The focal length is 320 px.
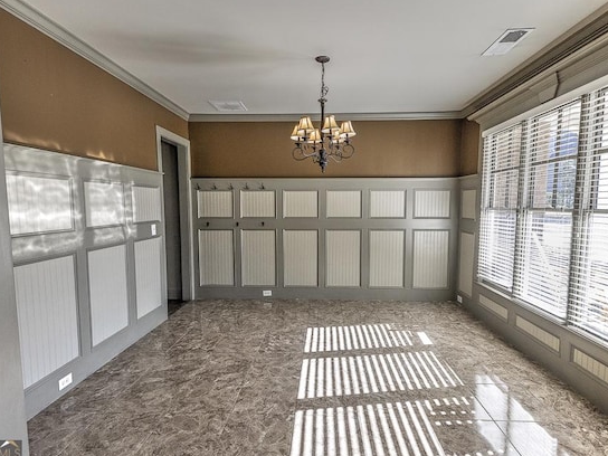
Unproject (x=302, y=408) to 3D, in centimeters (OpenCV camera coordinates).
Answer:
(-1, 136, 244)

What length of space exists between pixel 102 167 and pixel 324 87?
253 cm

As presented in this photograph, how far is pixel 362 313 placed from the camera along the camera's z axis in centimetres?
453

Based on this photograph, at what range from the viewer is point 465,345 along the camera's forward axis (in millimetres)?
3471

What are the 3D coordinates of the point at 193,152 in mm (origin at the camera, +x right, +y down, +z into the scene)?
(-1781, -1223, 5226)

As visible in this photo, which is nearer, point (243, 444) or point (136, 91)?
point (243, 444)

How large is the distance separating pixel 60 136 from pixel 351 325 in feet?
11.7

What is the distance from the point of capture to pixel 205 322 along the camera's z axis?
4257 millimetres

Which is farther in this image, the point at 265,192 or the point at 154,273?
the point at 265,192

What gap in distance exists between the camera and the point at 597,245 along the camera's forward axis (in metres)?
2.43

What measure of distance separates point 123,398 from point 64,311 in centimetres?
84

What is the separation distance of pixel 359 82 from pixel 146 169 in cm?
271

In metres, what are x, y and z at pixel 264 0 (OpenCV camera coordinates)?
(-0.27, -1.54, 2.17)

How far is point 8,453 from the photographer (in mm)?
1132

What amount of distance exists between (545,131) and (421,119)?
2.11 meters

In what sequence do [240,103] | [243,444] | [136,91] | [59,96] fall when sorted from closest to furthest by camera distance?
1. [243,444]
2. [59,96]
3. [136,91]
4. [240,103]

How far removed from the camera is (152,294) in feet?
13.1

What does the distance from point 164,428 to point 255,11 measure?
9.85ft

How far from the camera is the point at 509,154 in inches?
143

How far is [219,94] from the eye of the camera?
13.5ft

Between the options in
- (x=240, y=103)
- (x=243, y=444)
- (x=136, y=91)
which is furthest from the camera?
(x=240, y=103)

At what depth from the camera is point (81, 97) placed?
2858mm
